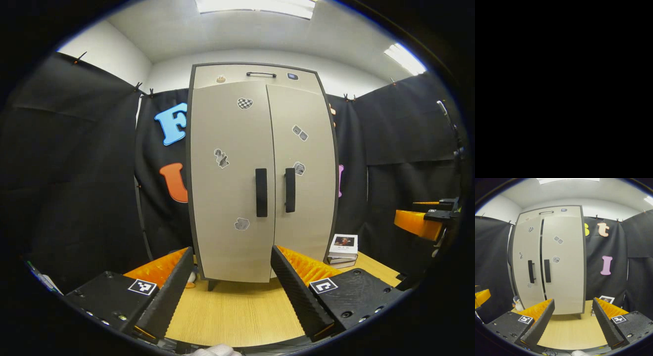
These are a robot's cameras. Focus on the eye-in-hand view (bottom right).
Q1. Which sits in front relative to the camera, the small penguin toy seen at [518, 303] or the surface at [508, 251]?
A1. the small penguin toy seen at [518, 303]

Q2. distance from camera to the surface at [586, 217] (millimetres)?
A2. 1002 millimetres

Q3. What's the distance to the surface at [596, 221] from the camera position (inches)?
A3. 39.5 inches

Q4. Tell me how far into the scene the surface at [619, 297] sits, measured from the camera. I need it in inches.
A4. 37.5 inches

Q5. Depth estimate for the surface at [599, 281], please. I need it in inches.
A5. 39.2 inches

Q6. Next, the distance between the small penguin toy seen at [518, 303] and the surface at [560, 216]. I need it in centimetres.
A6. 96.1 centimetres

